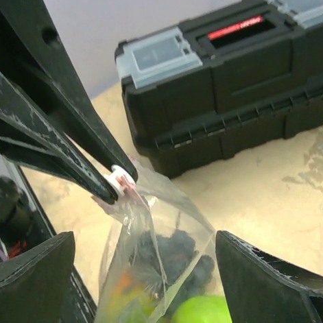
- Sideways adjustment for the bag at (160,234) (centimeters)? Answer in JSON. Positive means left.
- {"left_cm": -0.9}
